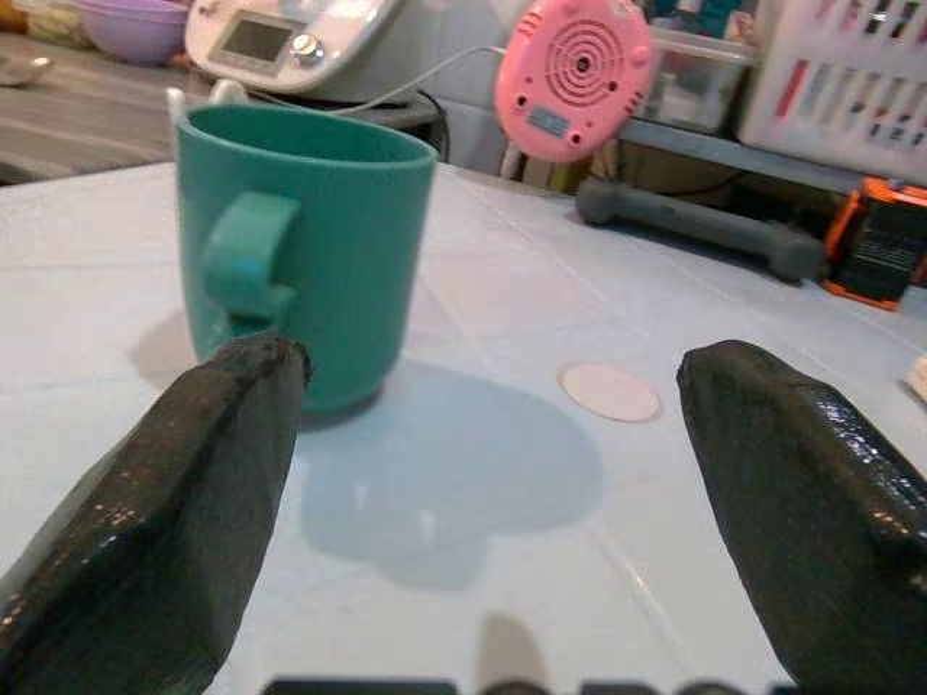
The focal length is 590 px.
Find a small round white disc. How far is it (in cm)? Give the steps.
Pixel: (610, 391)
Endpoints: (562, 372), (658, 413)
Apparent size = sqrt((658 - 562)**2 + (413 - 372)**2) = 104 px
Actual size ~ 4.7 cm
Distance from the camera = focal length * actual size / apparent size = 590 * 4.7 / 104 = 26.7 cm
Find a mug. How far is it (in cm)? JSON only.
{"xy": [300, 201], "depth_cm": 15.6}
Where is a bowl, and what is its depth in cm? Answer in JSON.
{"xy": [139, 39], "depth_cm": 79.5}
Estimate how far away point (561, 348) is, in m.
0.301
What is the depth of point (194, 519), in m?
0.061
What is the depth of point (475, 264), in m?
0.384
